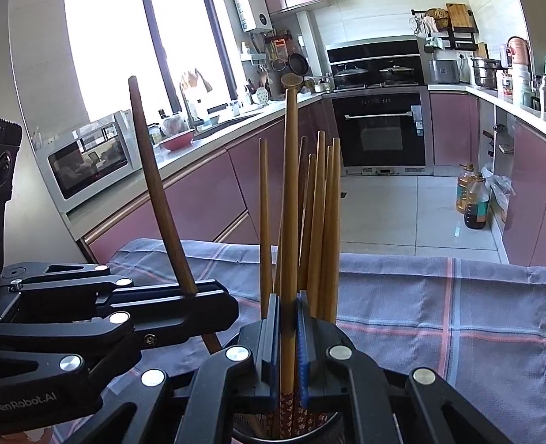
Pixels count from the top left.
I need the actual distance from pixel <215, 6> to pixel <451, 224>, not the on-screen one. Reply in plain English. In the real scene, pixel <215, 6> and pixel <451, 224> are separated by 2.54 m, point to point.
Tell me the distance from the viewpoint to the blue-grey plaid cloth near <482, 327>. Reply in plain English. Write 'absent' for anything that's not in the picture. The distance from the camera to the blue-grey plaid cloth near <482, 327> is 0.18 m.
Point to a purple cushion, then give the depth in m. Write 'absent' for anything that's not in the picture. absent
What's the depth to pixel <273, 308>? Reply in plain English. From the lens, pixel <273, 308> is about 0.10 m away.
